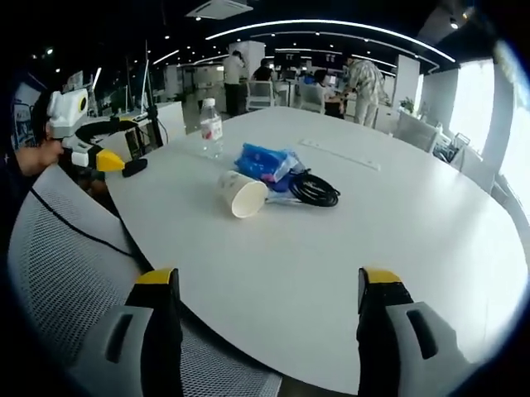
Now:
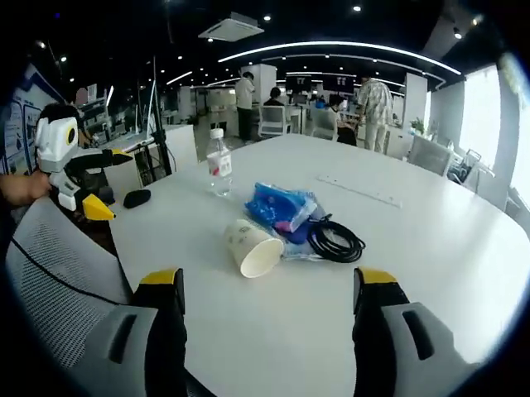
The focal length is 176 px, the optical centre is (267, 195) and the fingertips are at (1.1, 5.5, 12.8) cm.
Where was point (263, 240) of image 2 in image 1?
[249, 181]
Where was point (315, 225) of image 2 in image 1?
[296, 177]
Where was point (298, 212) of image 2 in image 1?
[280, 164]
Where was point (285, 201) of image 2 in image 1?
[269, 157]
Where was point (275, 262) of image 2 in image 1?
[261, 204]
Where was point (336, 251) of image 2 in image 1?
[315, 196]
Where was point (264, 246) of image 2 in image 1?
[250, 188]
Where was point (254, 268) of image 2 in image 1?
[243, 208]
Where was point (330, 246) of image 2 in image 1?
[308, 192]
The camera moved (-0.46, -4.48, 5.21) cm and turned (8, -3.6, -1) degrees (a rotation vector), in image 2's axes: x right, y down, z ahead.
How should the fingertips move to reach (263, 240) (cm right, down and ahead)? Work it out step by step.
Match in image 1: (249, 181)
Lens distortion: small
Corrected for the turn = (249, 181) rotated by (-8, 3.6, 1) degrees = (260, 205)
Parallax in y = 205 - 240 = -35 px
Pixels from centre = 205 - 195 = 10 px
Depth = (focal length * move down - pixels from centre * move ahead) / parallax = (176 * (-4.48) - 10 * 5.21) / (-35) = (-788.48 - 52.1) / (-35) = -840.58 / (-35) = 24.0 cm
Right of the camera = (x - centre x) * depth / focal length = (263 - 267) * 24.0 / 176 = -0.5 cm
Down from the camera = (y - centre y) * depth / focal length = (240 - 195) * 24.0 / 176 = 6.1 cm
Offset = (right, down, depth) - fingertips = (-0.5, 6.1, 24.0) - (1.1, 5.5, 12.8) = (-1.6, 0.6, 11.2) cm
Is that point where the fingertips would close? no
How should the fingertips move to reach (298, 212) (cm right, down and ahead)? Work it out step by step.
Match in image 1: (280, 164)
Lens distortion: small
Corrected for the turn = (280, 164) rotated by (-8, 3.6, 1) degrees = (291, 189)
Parallax in y = 189 - 212 = -23 px
Pixels from centre = 189 - 195 = -6 px
Depth = (focal length * move down - pixels from centre * move ahead) / parallax = (176 * (-4.48) - (-6) * 5.21) / (-23) = (-788.48 - (-31.26)) / (-23) = -757.22 / (-23) = 32.9 cm
Right of the camera = (x - centre x) * depth / focal length = (298 - 267) * 32.9 / 176 = 5.8 cm
Down from the camera = (y - centre y) * depth / focal length = (212 - 195) * 32.9 / 176 = 3.2 cm
Offset = (right, down, depth) - fingertips = (5.8, 3.2, 32.9) - (1.1, 5.5, 12.8) = (4.7, -2.3, 20.1) cm
Is that point where the fingertips would close? no
